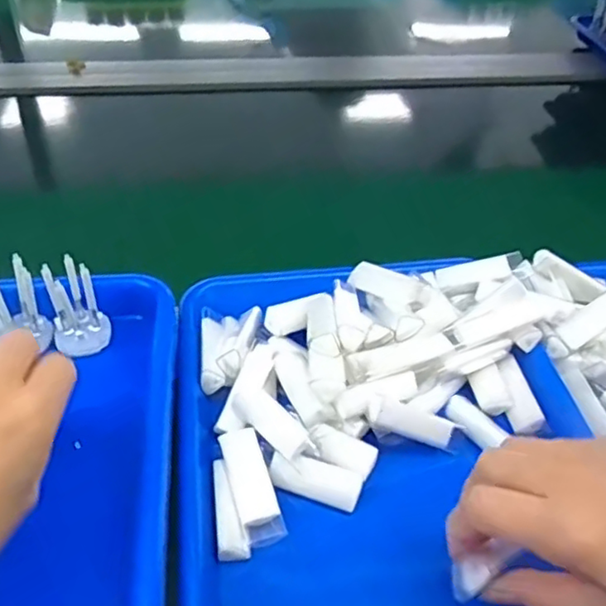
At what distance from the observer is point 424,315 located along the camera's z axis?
44.6 cm

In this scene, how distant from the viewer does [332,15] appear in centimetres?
122.7

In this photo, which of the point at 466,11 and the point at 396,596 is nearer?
the point at 396,596

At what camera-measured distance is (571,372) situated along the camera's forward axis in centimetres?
42.9

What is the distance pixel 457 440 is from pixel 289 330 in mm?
136

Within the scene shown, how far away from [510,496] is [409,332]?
15.7 centimetres

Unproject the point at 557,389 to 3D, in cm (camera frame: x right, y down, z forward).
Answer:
(16.6, 5.6, 41.1)

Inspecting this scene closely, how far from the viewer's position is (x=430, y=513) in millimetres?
388

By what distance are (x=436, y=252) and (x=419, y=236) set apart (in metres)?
0.111

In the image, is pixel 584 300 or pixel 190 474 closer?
pixel 190 474

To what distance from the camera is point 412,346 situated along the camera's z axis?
41.3cm

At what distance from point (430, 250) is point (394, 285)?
2.238m

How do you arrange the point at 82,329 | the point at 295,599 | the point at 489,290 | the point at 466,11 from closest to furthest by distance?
the point at 295,599 → the point at 82,329 → the point at 489,290 → the point at 466,11

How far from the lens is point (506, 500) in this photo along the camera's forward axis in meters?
0.274

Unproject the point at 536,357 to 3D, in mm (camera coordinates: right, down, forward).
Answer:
(159, 37, 429)

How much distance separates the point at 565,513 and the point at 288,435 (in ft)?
0.550

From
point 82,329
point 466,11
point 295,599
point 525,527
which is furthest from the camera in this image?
point 466,11

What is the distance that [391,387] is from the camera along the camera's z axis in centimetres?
39.9

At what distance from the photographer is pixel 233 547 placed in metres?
0.345

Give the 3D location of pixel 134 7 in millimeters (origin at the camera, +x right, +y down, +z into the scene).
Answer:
(-312, -547, 1167)

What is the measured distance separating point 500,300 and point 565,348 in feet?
0.180

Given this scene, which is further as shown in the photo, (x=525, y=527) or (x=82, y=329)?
(x=82, y=329)

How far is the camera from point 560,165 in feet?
3.446
